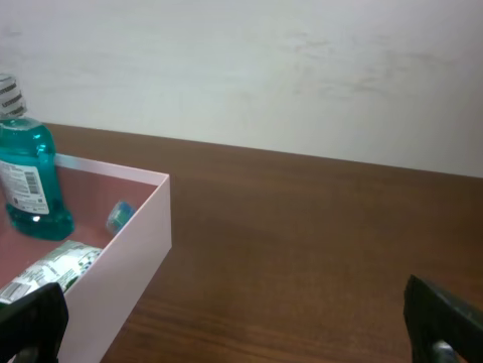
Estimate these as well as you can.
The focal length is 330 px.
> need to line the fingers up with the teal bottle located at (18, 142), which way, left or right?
Confirmed: left.
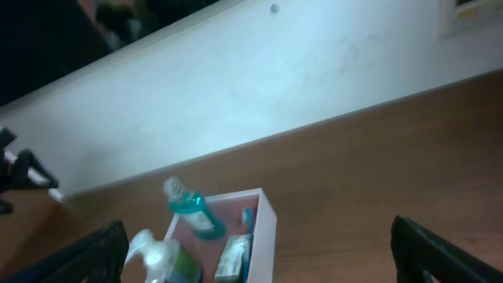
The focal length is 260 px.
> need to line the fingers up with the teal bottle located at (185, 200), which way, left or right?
Confirmed: left.
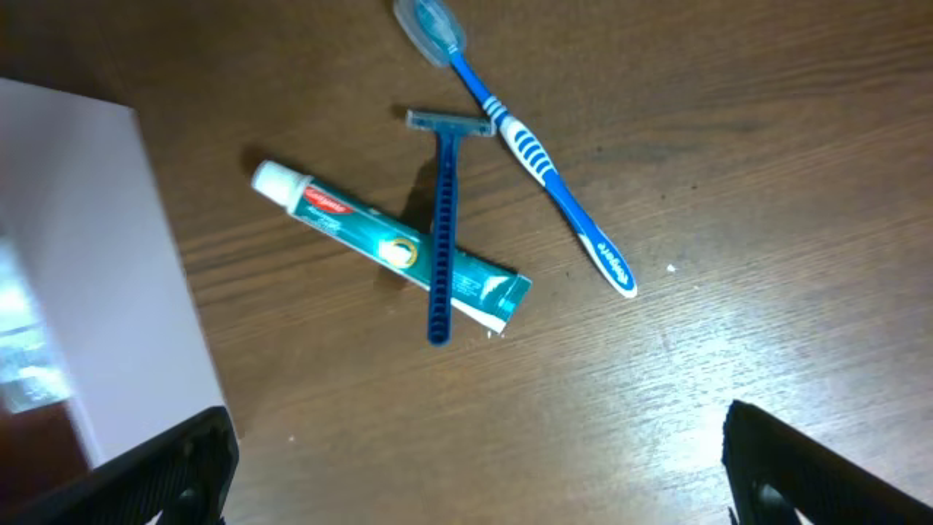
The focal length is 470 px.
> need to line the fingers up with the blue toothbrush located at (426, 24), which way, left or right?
Confirmed: left.
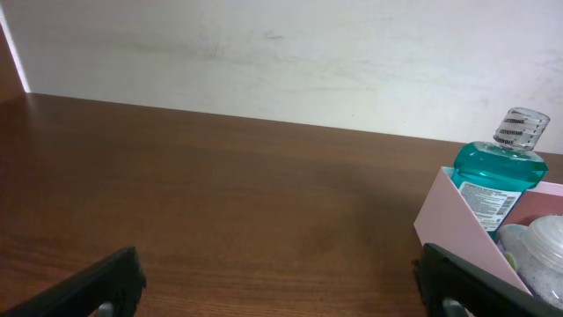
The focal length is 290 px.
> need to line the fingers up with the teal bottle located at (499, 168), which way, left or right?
Confirmed: right.
